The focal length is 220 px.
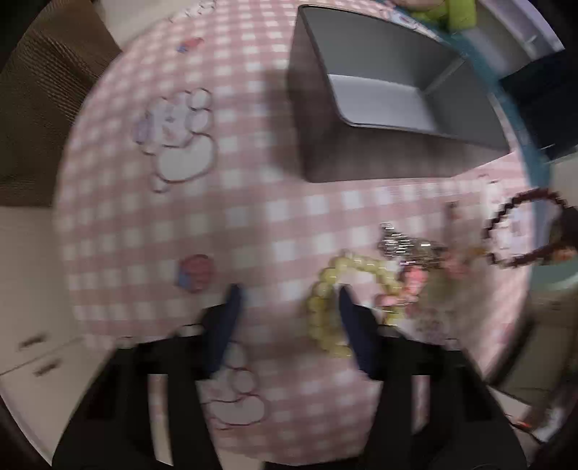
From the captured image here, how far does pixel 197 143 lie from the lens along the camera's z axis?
0.421 ft

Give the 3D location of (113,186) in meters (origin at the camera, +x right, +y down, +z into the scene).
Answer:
(-0.125, -0.033, 0.119)

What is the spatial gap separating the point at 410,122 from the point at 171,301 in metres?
0.221

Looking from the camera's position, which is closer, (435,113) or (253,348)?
(253,348)

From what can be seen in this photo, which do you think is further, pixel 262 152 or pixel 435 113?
pixel 435 113

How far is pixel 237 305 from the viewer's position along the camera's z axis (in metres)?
0.107

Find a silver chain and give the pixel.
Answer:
(401, 242)

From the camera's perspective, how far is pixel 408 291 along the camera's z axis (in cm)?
13.6

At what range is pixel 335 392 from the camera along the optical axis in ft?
0.409

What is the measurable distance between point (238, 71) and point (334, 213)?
0.431 feet

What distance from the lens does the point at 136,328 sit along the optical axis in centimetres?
11.3

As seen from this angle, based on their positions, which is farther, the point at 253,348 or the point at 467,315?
the point at 467,315

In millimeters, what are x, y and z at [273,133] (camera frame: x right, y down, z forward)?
(-10, -64, 135)

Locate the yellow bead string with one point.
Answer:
(325, 307)

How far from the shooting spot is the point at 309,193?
0.134m

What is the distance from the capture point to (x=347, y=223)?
5.31 inches

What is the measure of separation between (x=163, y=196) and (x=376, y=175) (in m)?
0.136

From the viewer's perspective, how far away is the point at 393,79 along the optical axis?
0.473ft

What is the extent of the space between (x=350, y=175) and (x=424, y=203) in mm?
68
